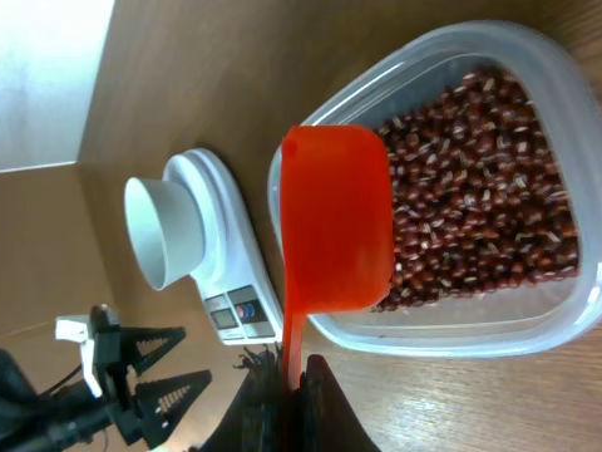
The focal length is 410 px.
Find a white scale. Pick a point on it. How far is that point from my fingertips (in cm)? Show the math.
Where the fingertips would meet: pixel (297, 374), depth: about 9.5 cm
White scale: pixel (242, 306), depth: about 43.0 cm
Ahead = object depth - fingertip depth = 43.0 - 9.5 = 33.5 cm
Right of the fingertips: about -5.9 cm
Down from the fingertips: about 5.2 cm
Total distance = sqrt(ahead^2 + right^2 + down^2) = sqrt(33.5^2 + (-5.9)^2 + 5.2^2) = 34.4 cm
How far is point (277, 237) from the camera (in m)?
0.36
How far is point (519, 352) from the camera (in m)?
0.14
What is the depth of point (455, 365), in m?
0.25
